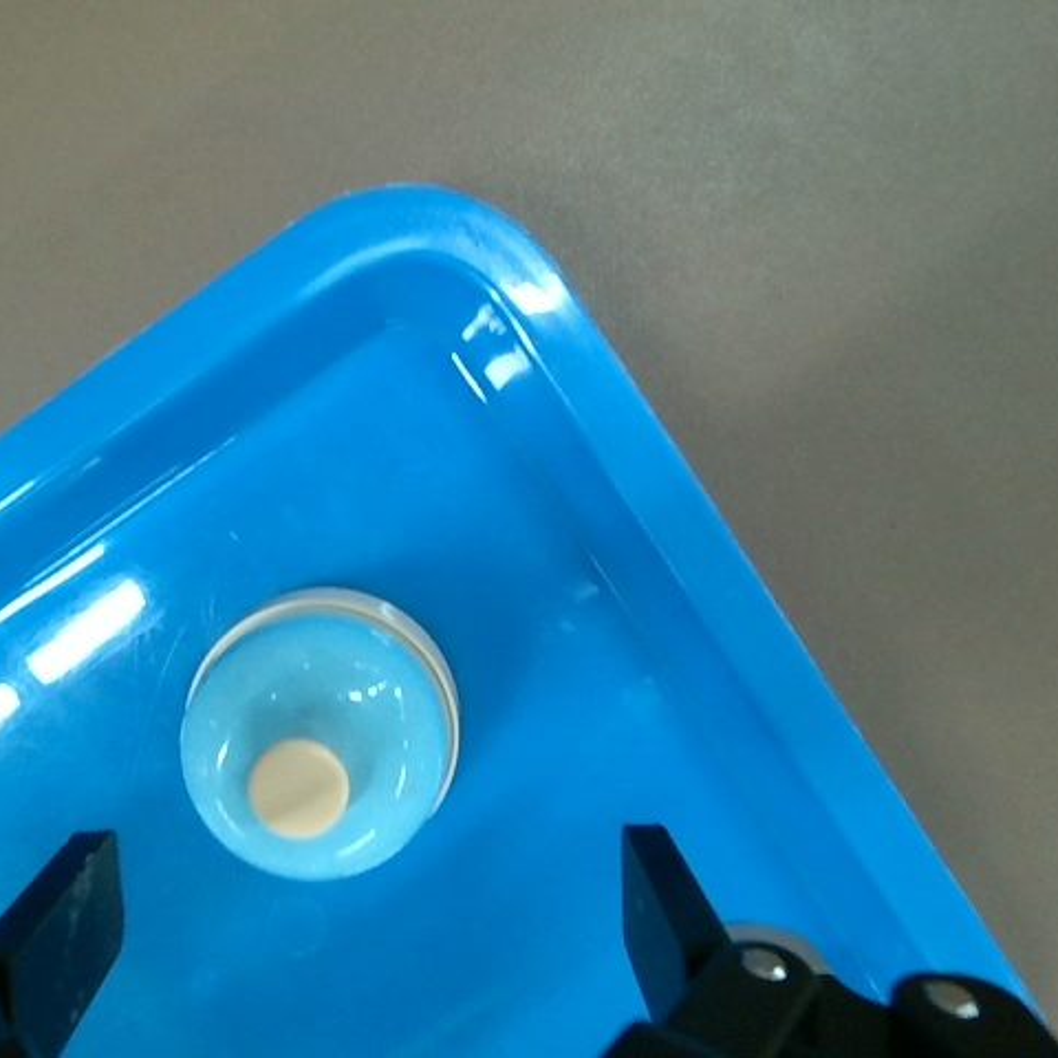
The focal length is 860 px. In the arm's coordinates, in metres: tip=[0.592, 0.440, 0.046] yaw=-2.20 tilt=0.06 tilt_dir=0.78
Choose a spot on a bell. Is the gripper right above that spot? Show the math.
Bell: pixel (318, 746)
Spot straight below the gripper: (374, 823)
Error right in the picture ≈ -0.009 m
Error up in the picture ≈ 0.018 m
Picture right, in the arm's axes = (cos(yaw), sin(yaw)) = (cos(-2.20), sin(-2.20)) = (-0.589, -0.808)
Picture up, in the arm's axes = (-sin(yaw), cos(yaw)) = (0.808, -0.589)
Move = error right × picture right + error up × picture up = -0.009 × (-0.589, -0.808) + 0.018 × (0.808, -0.589) = (0.020, -0.003) m
New position = tip + move = (0.592, 0.440) + (0.020, -0.003) = (0.612, 0.437) m
Length of the move = √(0.020² + (-0.003)²) = 0.02022 m
Lined up (within 0.02 m)? 0.02022 ≥ 0.02, so no
